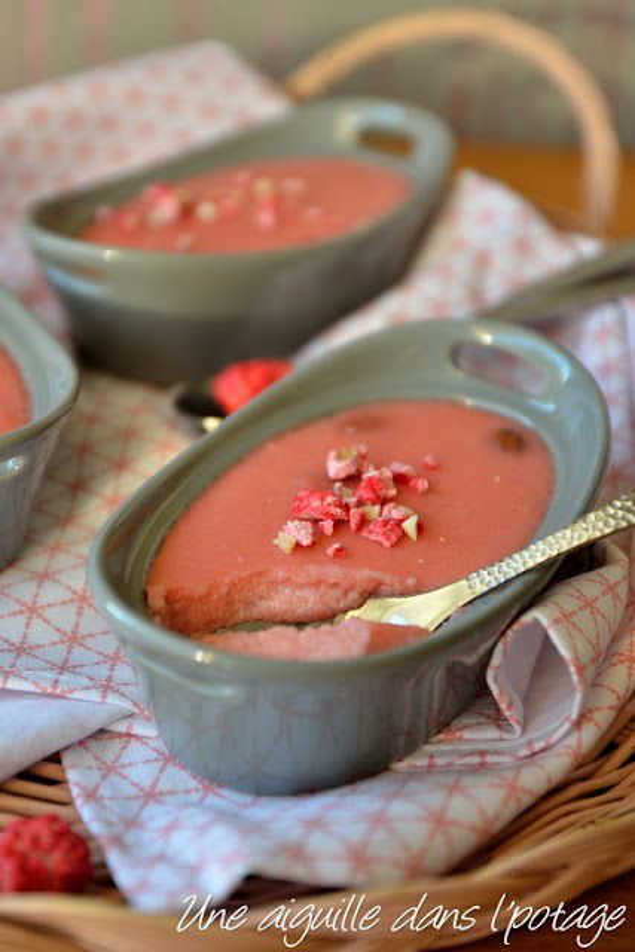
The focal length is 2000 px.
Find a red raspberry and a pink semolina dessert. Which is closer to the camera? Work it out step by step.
Red raspberry: pixel (246, 381), depth ~ 56.4 cm
Pink semolina dessert: pixel (345, 528), depth ~ 48.0 cm
Comparison: 48.0 < 56.4
Closer to the camera: pink semolina dessert
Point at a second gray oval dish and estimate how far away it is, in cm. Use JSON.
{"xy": [369, 690], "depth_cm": 43.2}
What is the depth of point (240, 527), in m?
0.483
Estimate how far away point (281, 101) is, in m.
0.704
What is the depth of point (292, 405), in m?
0.528
